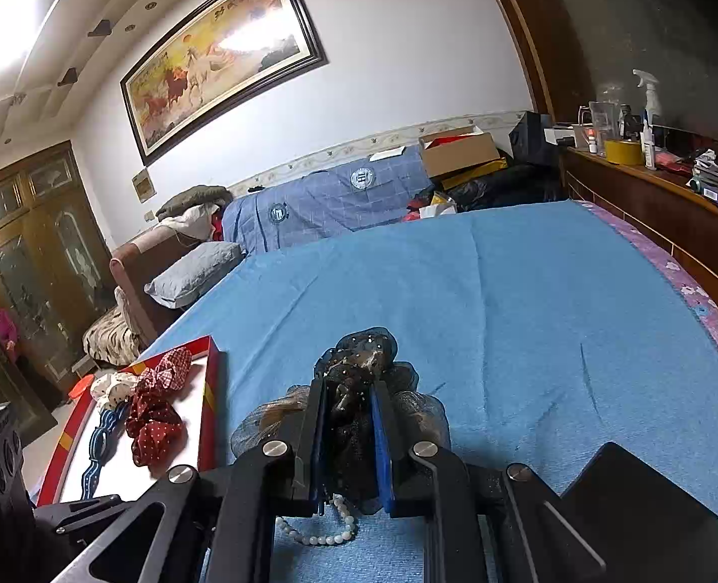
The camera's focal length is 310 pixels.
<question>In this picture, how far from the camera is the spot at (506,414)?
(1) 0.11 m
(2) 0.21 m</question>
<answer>2</answer>
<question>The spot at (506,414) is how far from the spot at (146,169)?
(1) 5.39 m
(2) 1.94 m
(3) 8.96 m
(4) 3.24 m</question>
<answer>4</answer>
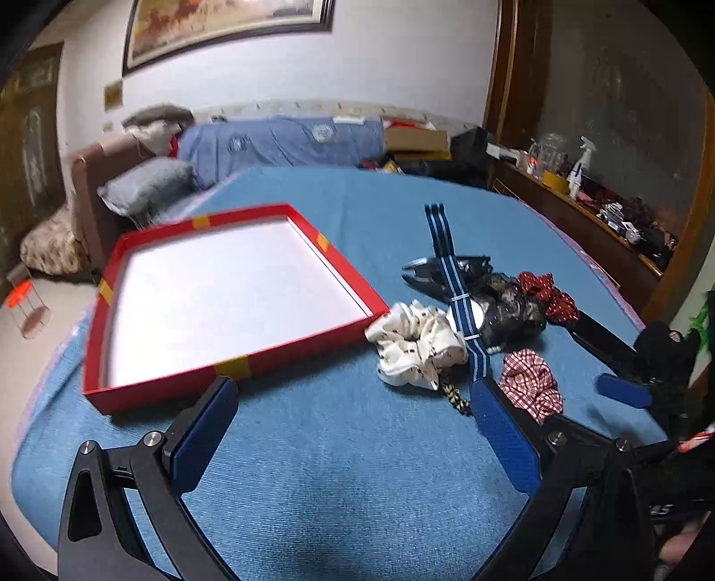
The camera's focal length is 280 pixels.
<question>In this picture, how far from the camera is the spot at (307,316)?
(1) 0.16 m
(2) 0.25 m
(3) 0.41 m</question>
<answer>2</answer>
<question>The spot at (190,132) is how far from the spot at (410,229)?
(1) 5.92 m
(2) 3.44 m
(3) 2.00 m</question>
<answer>3</answer>
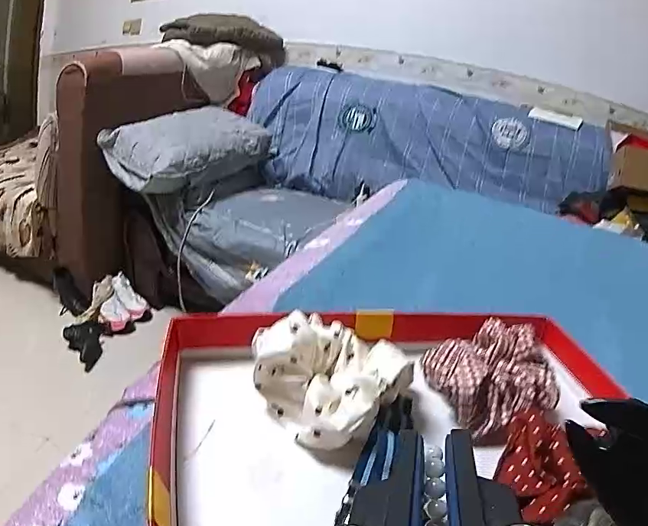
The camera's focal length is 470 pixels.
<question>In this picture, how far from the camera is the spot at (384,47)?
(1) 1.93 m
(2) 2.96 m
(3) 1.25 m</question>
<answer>1</answer>
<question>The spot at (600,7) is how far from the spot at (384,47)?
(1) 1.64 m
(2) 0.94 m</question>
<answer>2</answer>
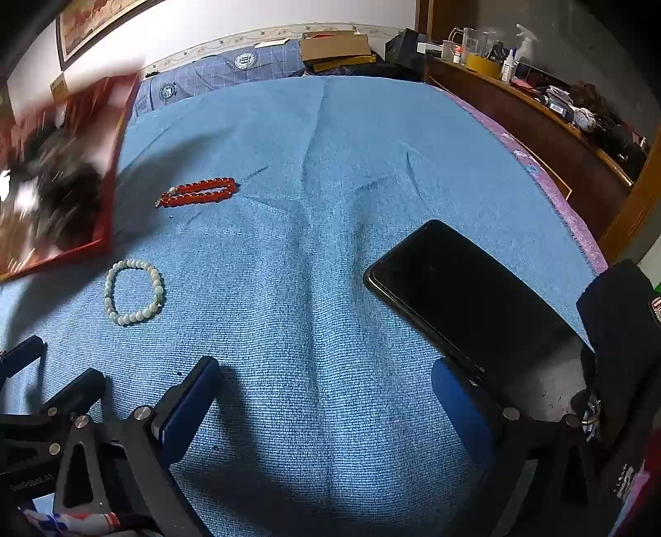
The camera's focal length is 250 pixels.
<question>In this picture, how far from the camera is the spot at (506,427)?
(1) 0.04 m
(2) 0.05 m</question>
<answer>2</answer>
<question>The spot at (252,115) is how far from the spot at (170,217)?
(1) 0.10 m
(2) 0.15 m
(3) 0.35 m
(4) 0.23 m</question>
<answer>4</answer>
